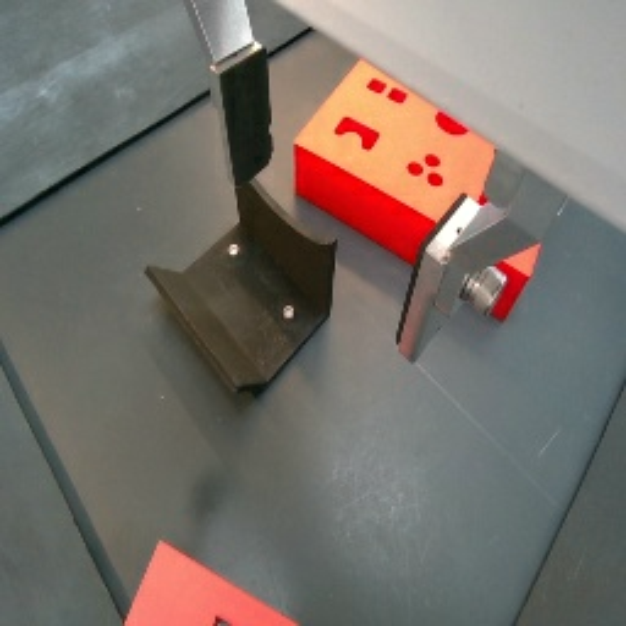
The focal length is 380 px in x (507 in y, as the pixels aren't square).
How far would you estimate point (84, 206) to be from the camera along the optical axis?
0.399m

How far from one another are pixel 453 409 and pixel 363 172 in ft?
0.575

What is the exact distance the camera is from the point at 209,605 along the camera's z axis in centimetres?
23.3

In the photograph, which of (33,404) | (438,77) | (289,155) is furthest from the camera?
(289,155)

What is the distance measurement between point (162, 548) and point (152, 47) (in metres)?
0.415

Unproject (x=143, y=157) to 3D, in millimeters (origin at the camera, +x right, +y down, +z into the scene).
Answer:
(-186, -133, 434)

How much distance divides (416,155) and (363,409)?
0.191 m

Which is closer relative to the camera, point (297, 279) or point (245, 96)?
point (245, 96)

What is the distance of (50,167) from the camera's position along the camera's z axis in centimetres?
39.9

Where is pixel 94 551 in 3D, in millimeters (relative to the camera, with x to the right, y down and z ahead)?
(-145, 122, 259)

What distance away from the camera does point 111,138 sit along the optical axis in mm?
427

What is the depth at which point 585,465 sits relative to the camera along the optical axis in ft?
0.944

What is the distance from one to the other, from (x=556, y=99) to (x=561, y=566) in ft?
0.886

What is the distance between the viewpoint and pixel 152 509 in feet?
0.888

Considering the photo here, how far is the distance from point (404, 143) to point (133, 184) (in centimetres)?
28.9

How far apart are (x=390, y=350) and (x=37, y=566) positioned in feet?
0.886

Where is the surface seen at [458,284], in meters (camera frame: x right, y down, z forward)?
(0.043, -0.006, 0.107)

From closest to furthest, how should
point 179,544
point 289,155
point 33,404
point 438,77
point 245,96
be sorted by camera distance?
point 438,77
point 245,96
point 179,544
point 33,404
point 289,155

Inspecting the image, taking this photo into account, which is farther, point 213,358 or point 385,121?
point 385,121

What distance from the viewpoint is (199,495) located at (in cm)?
27.5

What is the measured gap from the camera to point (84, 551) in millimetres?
247

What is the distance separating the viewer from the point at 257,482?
28.0 centimetres

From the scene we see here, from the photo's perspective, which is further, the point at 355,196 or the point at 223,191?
the point at 223,191
